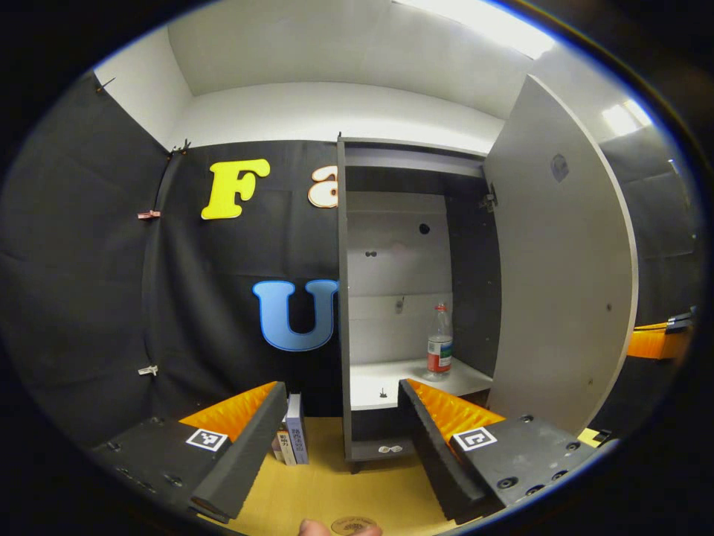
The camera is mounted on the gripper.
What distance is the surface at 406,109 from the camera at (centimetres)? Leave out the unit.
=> 109.8
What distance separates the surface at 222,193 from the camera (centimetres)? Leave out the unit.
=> 81.3
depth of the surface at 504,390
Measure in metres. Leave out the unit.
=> 0.384
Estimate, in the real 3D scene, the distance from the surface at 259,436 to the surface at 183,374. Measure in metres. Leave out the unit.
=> 0.985
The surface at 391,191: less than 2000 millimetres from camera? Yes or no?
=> Yes.
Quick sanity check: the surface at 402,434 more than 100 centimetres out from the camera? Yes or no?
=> No.
